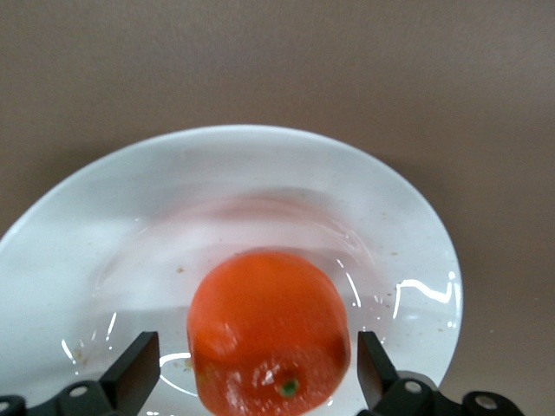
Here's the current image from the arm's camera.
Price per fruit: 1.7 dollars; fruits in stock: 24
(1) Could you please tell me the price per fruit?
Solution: 1.7 dollars
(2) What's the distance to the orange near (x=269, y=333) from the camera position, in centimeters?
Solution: approximately 13.0 cm
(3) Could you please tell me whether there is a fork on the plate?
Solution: No, there is no fork on the plate.
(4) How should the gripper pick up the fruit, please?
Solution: Please close the jaws gently around its sides so that the fruit isn't squashed or bruised.
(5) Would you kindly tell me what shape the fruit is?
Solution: The fruit is roughly round.
